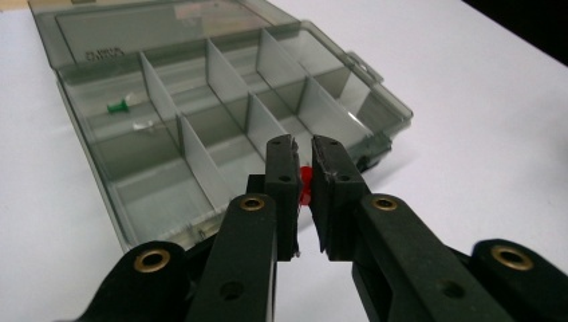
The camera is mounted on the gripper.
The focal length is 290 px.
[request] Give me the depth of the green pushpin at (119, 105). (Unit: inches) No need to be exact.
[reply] about 8 in
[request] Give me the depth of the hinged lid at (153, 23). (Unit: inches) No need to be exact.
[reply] about 10 in
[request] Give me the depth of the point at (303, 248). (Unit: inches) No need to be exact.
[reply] about 7 in
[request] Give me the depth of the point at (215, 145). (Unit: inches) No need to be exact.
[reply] about 8 in
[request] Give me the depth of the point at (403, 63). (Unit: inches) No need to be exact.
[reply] about 13 in
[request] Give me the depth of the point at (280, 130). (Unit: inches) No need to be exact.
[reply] about 7 in
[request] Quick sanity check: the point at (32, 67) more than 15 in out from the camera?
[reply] no
